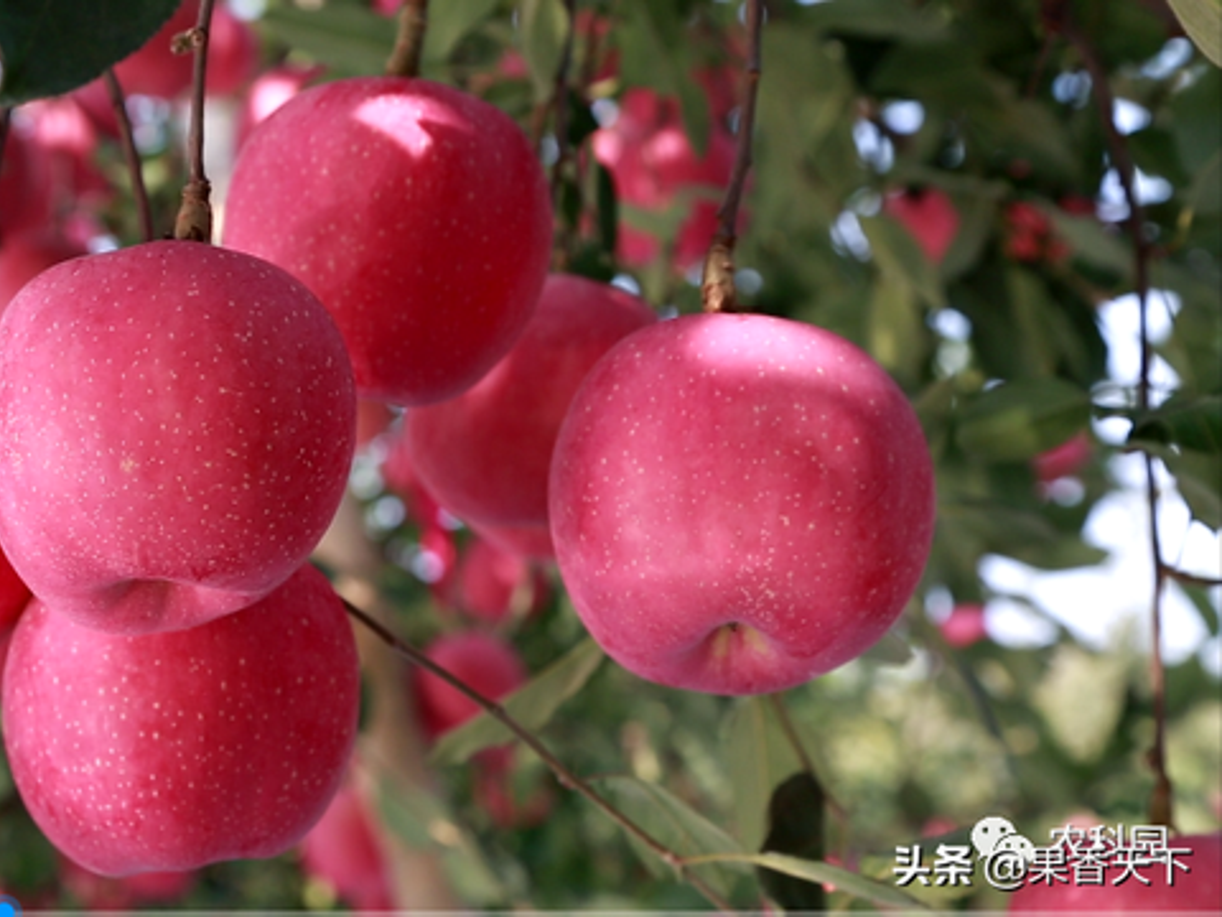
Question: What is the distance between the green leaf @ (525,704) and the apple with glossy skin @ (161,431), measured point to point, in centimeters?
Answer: about 23.2 cm

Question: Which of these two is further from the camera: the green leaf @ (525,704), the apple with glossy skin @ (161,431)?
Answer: the green leaf

